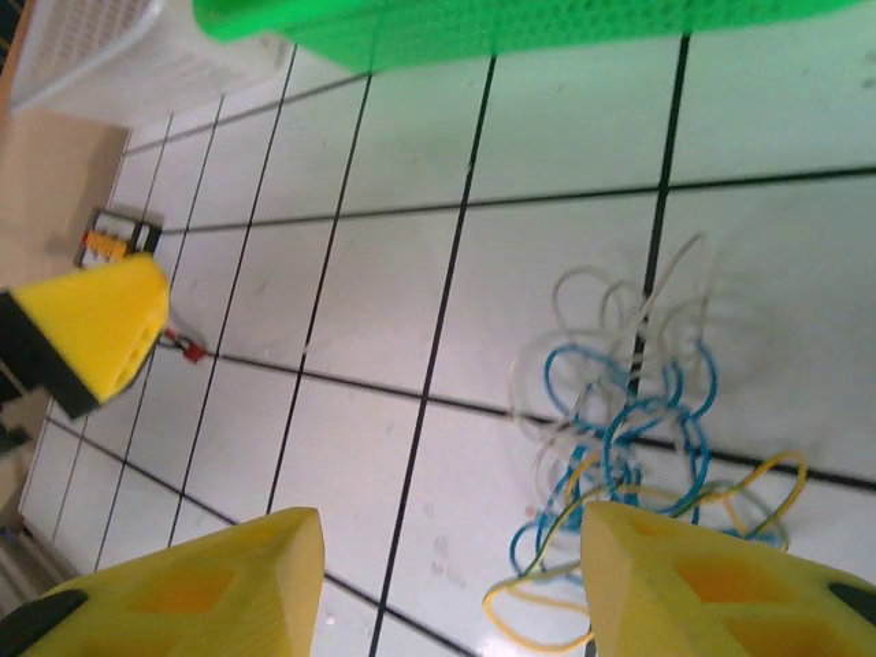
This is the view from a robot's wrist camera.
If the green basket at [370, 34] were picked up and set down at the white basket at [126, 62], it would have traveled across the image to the left.
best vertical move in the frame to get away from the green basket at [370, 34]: down
